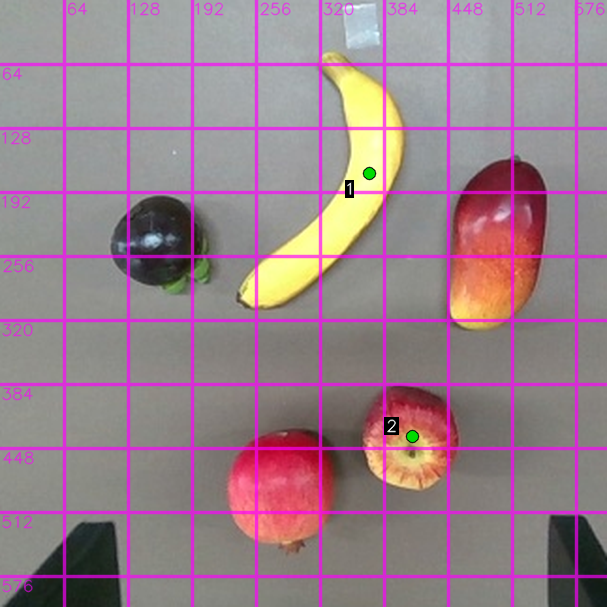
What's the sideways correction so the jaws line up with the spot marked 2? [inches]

right by 1 in

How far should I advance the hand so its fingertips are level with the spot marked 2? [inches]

around 13 in

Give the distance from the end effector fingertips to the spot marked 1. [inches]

around 14 in

